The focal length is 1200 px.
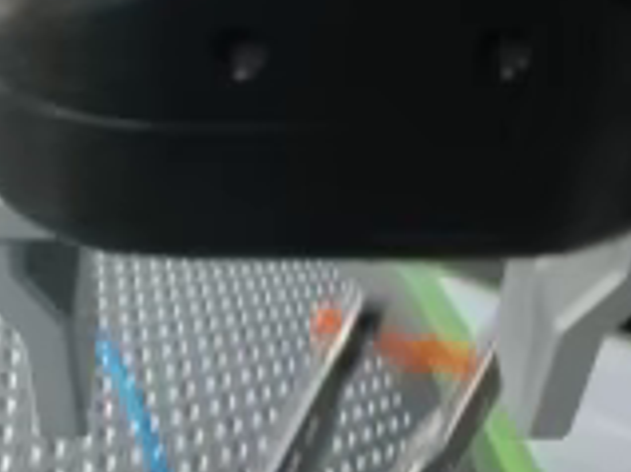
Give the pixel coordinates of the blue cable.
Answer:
[152,470]

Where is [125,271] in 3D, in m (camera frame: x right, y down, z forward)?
(-0.098, 0.018, 0.619)

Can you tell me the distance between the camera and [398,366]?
0.661 metres

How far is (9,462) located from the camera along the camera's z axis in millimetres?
413

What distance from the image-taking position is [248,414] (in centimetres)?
52.8

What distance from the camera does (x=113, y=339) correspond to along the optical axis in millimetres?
539

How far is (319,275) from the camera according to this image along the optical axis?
2.452ft

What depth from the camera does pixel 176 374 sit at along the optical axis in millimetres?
534

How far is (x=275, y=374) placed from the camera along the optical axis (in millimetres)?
580

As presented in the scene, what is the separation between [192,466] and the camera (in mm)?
465
